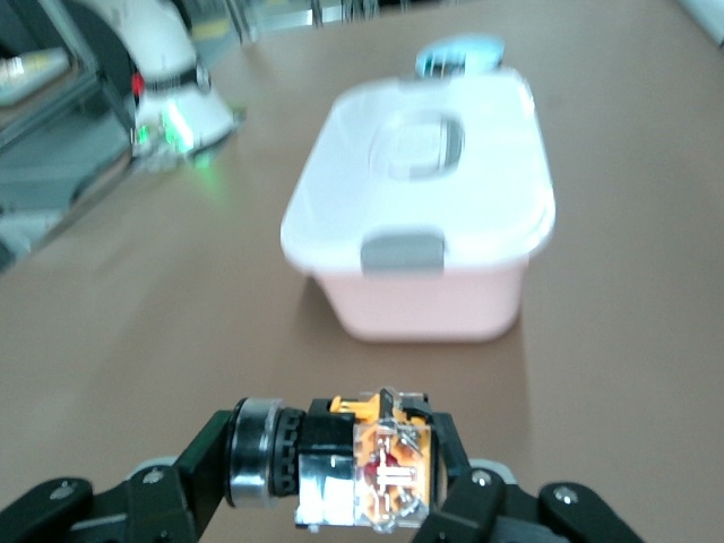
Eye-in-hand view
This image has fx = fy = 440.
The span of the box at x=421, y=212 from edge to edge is 234 mm.
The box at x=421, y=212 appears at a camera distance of 374 mm.
